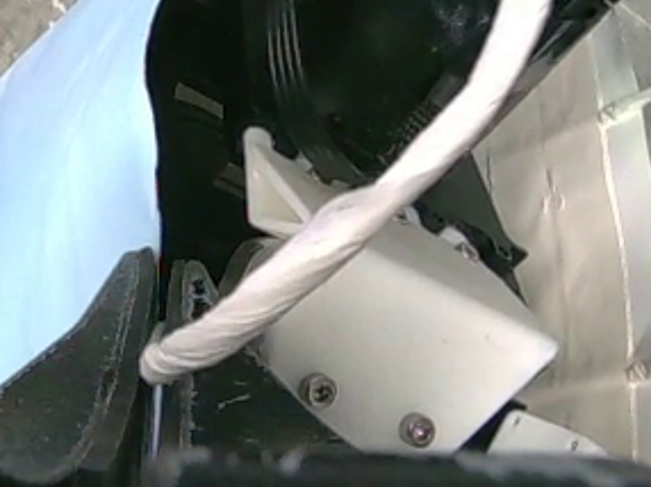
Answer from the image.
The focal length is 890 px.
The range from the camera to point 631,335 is 9.2 inches.
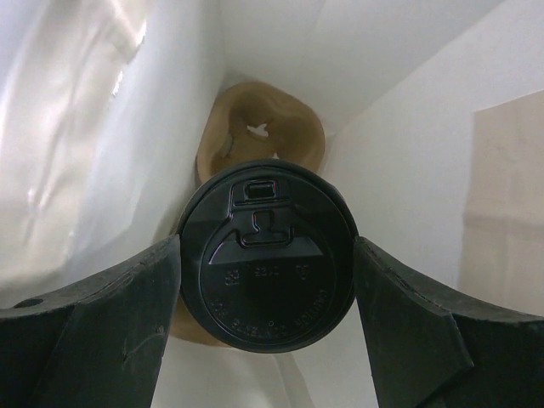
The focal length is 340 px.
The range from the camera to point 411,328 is 3.1 inches.
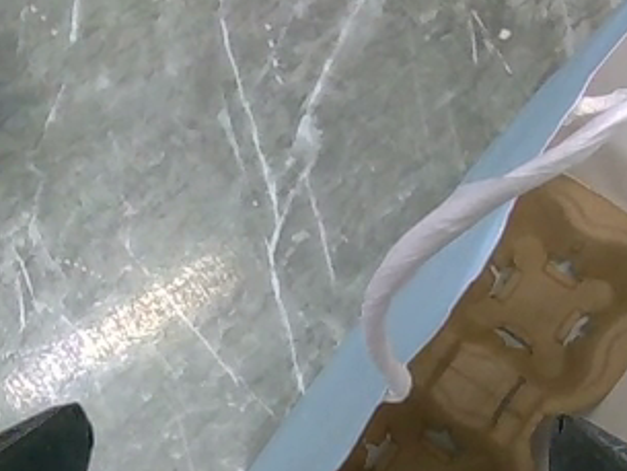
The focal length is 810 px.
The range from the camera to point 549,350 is 15.8 inches.
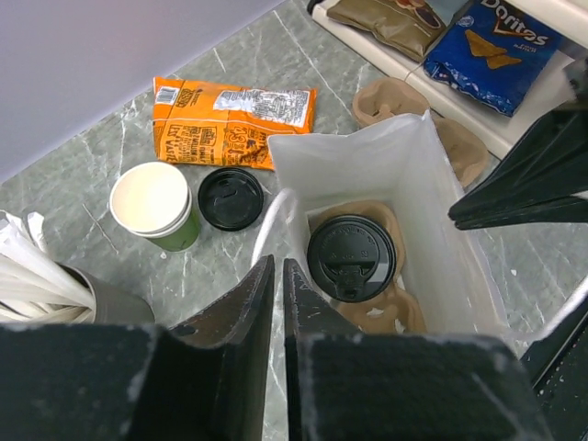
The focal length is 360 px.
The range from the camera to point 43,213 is 21.3 inches.
